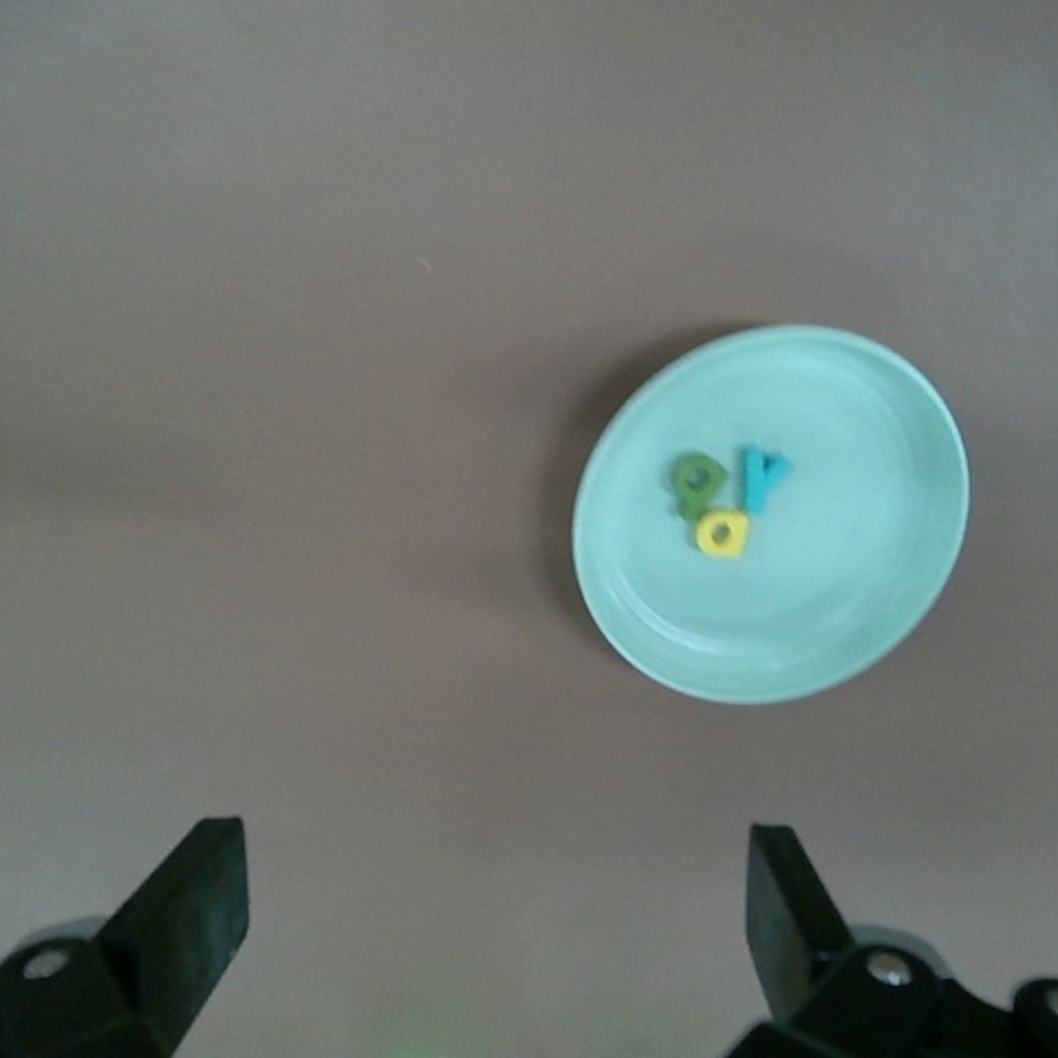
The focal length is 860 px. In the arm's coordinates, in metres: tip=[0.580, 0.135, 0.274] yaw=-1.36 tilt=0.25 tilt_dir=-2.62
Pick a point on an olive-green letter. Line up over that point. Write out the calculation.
Olive-green letter: pixel (697, 474)
Going straight down, the gripper lands at: (488, 464)
Offset right in the picture ≈ 0.104 m
Offset up in the picture ≈ -0.008 m
Picture right, in the arm's axes = (cos(yaw), sin(yaw)) = (cos(-1.36), sin(-1.36)) = (0.209, -0.978)
Picture up, in the arm's axes = (-sin(yaw), cos(yaw)) = (0.978, 0.209)
Move = offset right × picture right + offset up × picture up = 0.104 × (0.209, -0.978) + (-0.008) × (0.978, 0.209) = (0.014, -0.103) m
Target = tip + move = (0.580, 0.135) + (0.014, -0.103) = (0.594, 0.032) m
Distance to move = √(0.014² + (-0.103)²) = 0.104 m
Already lined up (within 0.02 m)? 0.104 ≥ 0.02, so no
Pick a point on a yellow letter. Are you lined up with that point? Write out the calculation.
Yellow letter: pixel (724, 532)
Going straight down, the gripper lands at: (488, 464)
Offset right in the picture ≈ 0.119 m
Offset up in the picture ≈ -0.040 m
Picture right, in the arm's axes = (cos(yaw), sin(yaw)) = (cos(-1.36), sin(-1.36)) = (0.209, -0.978)
Picture up, in the arm's axes = (-sin(yaw), cos(yaw)) = (0.978, 0.209)
Move = offset right × picture right + offset up × picture up = 0.119 × (0.209, -0.978) + (-0.040) × (0.978, 0.209) = (-0.014, -0.125) m
Target = tip + move = (0.580, 0.135) + (-0.014, -0.125) = (0.566, 0.010) m
Distance to move = √((-0.014)² + (-0.125)²) = 0.126 m
Lined up (within 0.02 m)? 0.126 ≥ 0.02, so no
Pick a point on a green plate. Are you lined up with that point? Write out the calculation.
Green plate: pixel (843, 600)
Going straight down, the gripper lands at: (488, 464)
Offset right in the picture ≈ 0.188 m
Offset up in the picture ≈ -0.083 m
Picture right, in the arm's axes = (cos(yaw), sin(yaw)) = (cos(-1.36), sin(-1.36)) = (0.209, -0.978)
Picture up, in the arm's axes = (-sin(yaw), cos(yaw)) = (0.978, 0.209)
Move = offset right × picture right + offset up × picture up = 0.188 × (0.209, -0.978) + (-0.083) × (0.978, 0.209) = (-0.042, -0.201) m
Target = tip + move = (0.580, 0.135) + (-0.042, -0.201) = (0.538, -0.066) m
Distance to move = √((-0.042)² + (-0.201)²) = 0.205 m
Lined up (within 0.02 m)? 0.205 ≥ 0.02, so no
